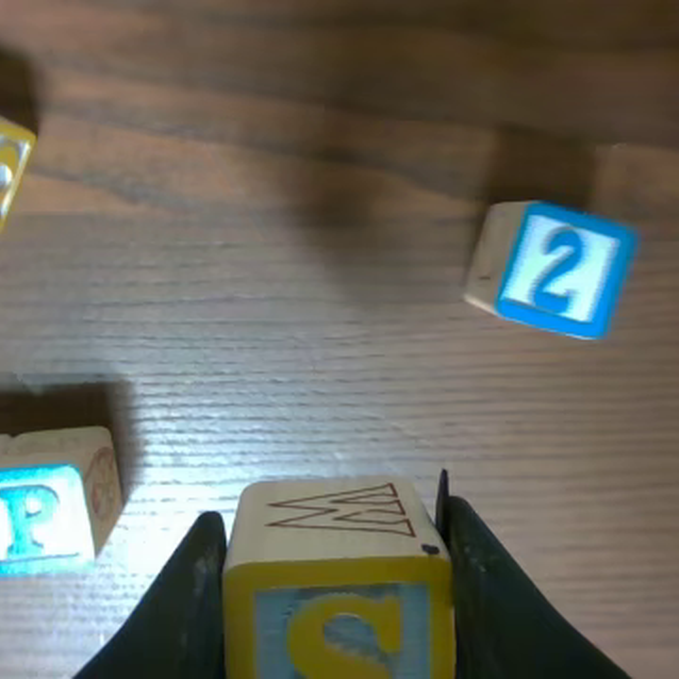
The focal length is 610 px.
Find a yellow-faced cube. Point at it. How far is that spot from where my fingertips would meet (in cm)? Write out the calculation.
Where the fingertips would meet: at (317, 561), depth ≈ 9.5 cm
Yellow-faced cube: at (338, 612), depth ≈ 7.8 cm
Forward = object depth - fingertip depth = 7.8 - 9.5 = -1.7 cm
Right of the fingertips ≈ 0.3 cm
Down from the fingertips ≈ 0.0 cm
Straight-line distance = sqrt(forward^2 + right^2 + down^2) = sqrt((-1.7)^2 + 0.3^2 + 0.0^2) = 1.7 cm
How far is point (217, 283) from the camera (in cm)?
18.1
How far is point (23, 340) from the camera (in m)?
0.181
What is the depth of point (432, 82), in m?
0.173
